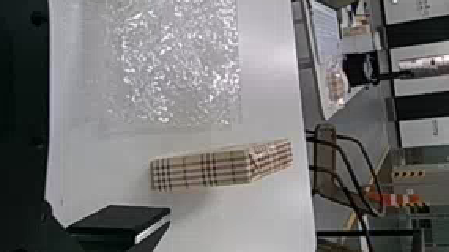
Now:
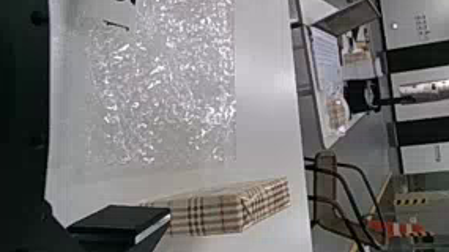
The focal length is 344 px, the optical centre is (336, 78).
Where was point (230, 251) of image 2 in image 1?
[238, 207]
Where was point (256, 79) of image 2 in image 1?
[258, 49]
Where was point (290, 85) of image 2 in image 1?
[291, 55]
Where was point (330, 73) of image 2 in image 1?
[329, 46]
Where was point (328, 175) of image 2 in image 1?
[328, 147]
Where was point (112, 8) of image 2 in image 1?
out of view
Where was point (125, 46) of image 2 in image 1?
[138, 14]
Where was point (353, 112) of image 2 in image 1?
[352, 85]
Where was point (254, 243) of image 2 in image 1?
[259, 201]
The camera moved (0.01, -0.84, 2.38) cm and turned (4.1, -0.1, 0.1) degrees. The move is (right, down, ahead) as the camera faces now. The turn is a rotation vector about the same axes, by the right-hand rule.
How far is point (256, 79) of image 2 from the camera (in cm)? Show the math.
Same point in image 1: (258, 49)
Lens distortion: small
Corrected for the turn = (258, 49) rotated by (-4.1, 0.1, -0.1) degrees = (259, 74)
Disparity in y = 74 - 79 = -5 px, too small to triangulate
Estimated depth ≈ 57.3 cm
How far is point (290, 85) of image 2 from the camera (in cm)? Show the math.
Same point in image 1: (291, 55)
Lens distortion: small
Corrected for the turn = (291, 55) rotated by (-4.1, 0.1, -0.1) degrees = (292, 80)
Disparity in y = 80 - 85 = -5 px, too small to triangulate
Estimated depth ≈ 70.8 cm
